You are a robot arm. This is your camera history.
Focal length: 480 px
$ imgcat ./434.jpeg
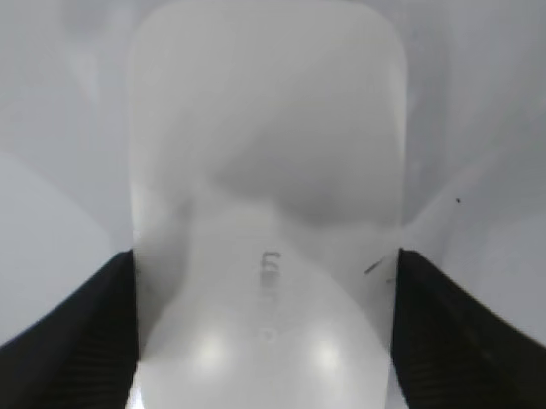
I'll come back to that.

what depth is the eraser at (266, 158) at 4.1 inches.
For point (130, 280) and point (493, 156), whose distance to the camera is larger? Point (493, 156).
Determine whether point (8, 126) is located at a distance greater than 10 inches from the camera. No.
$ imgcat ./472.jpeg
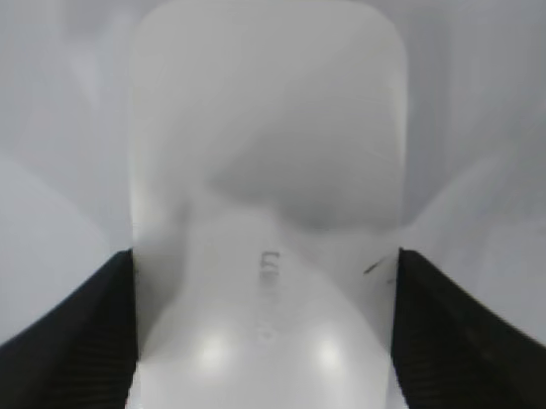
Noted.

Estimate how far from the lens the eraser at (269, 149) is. 4.0 inches.
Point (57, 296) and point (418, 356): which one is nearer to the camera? Point (418, 356).
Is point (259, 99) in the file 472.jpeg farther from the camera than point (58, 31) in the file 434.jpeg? No.
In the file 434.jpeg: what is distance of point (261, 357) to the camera 4.5 inches.
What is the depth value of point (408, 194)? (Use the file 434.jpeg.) 5.5 inches.
